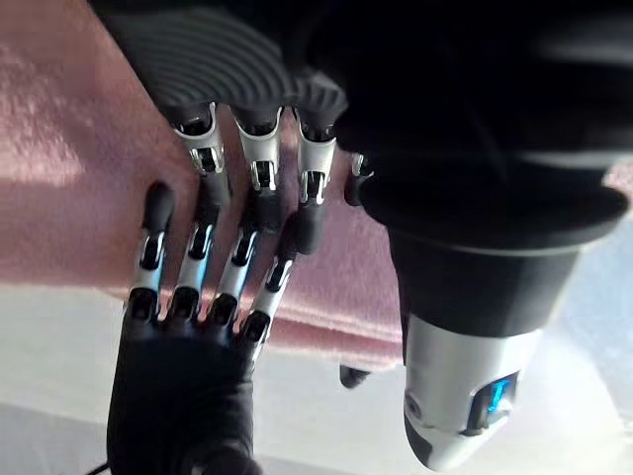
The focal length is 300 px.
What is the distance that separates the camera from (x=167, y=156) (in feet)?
0.444

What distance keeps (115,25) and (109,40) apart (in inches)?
3.68

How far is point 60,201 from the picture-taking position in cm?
14.2

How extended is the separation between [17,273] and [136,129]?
0.106 metres

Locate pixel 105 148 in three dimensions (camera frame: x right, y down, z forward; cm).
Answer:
(-9.9, -4.3, 13.4)

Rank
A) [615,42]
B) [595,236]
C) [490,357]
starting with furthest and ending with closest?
[490,357] > [595,236] > [615,42]

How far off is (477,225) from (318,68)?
0.047m

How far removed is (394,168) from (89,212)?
150 millimetres

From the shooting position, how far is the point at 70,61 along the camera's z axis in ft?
0.392

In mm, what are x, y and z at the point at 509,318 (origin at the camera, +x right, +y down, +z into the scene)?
(47, 19, 76)

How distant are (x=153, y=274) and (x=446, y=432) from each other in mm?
138

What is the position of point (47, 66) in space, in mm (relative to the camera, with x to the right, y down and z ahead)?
(-115, -74, 120)

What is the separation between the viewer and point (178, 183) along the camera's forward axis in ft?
0.454

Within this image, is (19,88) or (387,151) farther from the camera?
(19,88)

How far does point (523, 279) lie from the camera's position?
7.0 centimetres

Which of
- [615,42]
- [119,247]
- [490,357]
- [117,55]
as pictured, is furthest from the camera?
[119,247]

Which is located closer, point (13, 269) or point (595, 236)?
point (595, 236)

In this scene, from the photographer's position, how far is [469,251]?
0.223 feet

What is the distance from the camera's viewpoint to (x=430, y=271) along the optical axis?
79mm

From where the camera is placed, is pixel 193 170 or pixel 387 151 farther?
pixel 193 170

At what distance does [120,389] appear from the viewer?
13.6 cm

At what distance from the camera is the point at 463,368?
92mm

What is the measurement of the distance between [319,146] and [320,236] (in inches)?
1.66
